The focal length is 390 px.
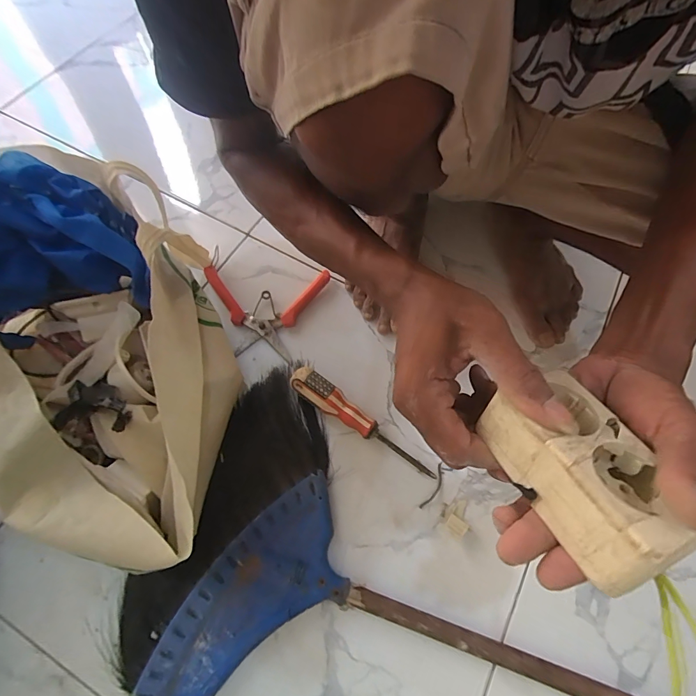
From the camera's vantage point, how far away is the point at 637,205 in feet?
1.079

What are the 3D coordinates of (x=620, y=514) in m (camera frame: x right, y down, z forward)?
(0.118, 0.073, 0.171)

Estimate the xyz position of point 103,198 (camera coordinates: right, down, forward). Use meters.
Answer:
(-0.254, -0.156, 0.408)

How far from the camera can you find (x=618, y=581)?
0.568ft

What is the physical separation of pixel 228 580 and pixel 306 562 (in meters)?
0.077

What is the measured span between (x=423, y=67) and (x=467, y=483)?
40.9 centimetres

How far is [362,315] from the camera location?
1.723ft

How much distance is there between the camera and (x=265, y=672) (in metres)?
0.364

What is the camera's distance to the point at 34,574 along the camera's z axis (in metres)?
0.390

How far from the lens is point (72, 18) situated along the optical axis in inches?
28.71

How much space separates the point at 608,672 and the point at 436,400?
37.8 cm

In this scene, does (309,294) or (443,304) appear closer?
(443,304)

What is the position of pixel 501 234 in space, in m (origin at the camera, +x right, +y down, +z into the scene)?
(0.211, -0.157, 0.540)

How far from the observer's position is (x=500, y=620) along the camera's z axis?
1.291 ft

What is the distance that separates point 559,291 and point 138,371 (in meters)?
0.530

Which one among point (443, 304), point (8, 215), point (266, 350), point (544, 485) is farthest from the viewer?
point (266, 350)

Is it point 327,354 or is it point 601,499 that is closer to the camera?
point 601,499

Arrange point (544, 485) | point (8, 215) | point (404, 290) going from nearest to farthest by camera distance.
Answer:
point (544, 485)
point (404, 290)
point (8, 215)

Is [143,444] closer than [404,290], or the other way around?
[404,290]

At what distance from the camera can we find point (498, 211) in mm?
536

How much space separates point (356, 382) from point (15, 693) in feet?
1.425

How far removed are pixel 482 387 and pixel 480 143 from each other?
0.159 meters

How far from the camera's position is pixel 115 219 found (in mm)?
418
